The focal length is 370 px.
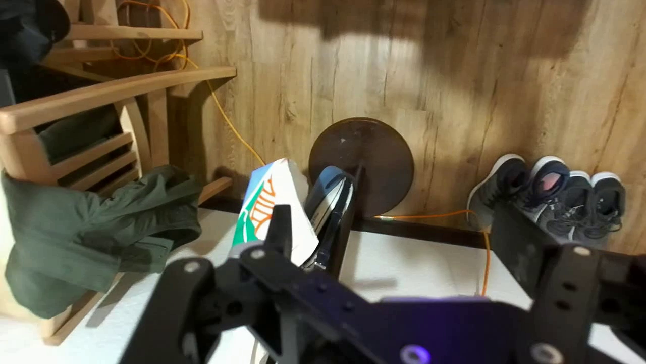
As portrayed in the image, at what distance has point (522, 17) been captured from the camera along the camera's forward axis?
1166 mm

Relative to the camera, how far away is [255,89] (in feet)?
4.533

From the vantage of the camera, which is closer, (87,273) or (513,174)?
(87,273)

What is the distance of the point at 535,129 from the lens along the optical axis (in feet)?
4.150

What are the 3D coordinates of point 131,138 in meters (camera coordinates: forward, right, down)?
(0.888, -0.463, -0.104)

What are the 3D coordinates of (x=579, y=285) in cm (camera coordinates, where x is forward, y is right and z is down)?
(9.4, 6.4, 2.6)

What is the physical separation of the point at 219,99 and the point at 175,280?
1.412 metres

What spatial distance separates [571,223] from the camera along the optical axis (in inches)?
49.60

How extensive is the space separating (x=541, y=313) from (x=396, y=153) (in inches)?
51.61

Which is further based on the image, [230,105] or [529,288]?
[230,105]

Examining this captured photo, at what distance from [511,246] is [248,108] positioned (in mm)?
1359

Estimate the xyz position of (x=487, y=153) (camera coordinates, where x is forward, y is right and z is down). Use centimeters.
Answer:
(132.6, 57.9, -10.5)

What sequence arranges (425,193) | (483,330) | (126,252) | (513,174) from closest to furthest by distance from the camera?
(483,330) < (126,252) < (513,174) < (425,193)

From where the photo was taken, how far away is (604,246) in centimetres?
135.0

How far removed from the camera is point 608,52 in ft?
3.783

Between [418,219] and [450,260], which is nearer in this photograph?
[450,260]

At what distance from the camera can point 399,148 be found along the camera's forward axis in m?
1.359

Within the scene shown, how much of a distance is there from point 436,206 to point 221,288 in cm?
140.1

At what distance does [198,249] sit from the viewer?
1238 millimetres

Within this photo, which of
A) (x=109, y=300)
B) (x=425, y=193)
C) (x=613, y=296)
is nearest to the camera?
(x=613, y=296)

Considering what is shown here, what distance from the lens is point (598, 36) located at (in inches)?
45.09

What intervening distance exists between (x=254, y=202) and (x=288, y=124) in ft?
2.378

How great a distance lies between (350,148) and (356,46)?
35.7 centimetres
